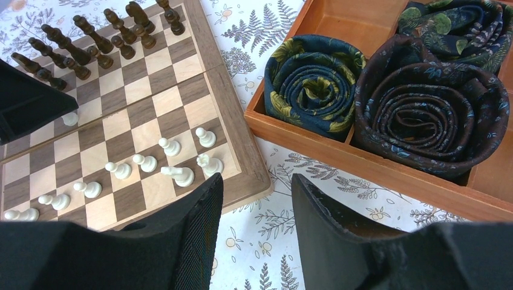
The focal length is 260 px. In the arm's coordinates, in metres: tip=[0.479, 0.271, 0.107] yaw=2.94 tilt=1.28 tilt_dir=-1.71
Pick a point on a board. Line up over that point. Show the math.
Board: pixel (163, 93)
Spot straight below the gripper: (280, 209)
Error right in the image ≈ -0.120 m
Error up in the image ≈ 0.122 m
Image right, in the arm's axes = (cos(yaw), sin(yaw)) = (cos(2.94), sin(2.94)) = (-0.980, 0.200)
Image up, in the arm's axes = (-sin(yaw), cos(yaw)) = (-0.200, -0.980)
Move = error right × image right + error up × image up = -0.120 × (-0.980, 0.200) + 0.122 × (-0.200, -0.980) = (0.093, -0.144) m
Target = tip + move = (0.479, 0.271) + (0.093, -0.144) = (0.572, 0.127) m
Distance to move = √(0.093² + (-0.144)²) = 0.171 m
Lined up to begin with (within 0.02 m)? 0.171 ≥ 0.02, so no
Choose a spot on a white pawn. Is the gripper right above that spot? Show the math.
White pawn: pixel (205, 135)
Spot straight below the gripper: (280, 209)
Error right in the image ≈ -0.059 m
Error up in the image ≈ 0.060 m
Image right, in the arm's axes = (cos(yaw), sin(yaw)) = (cos(2.94), sin(2.94)) = (-0.980, 0.200)
Image up, in the arm's axes = (-sin(yaw), cos(yaw)) = (-0.200, -0.980)
Move = error right × image right + error up × image up = -0.059 × (-0.980, 0.200) + 0.060 × (-0.200, -0.980) = (0.046, -0.071) m
Target = tip + move = (0.479, 0.271) + (0.046, -0.071) = (0.525, 0.200) m
Distance to move = √(0.046² + (-0.071)²) = 0.085 m
Lined up (within 0.02 m)? 0.085 ≥ 0.02, so no
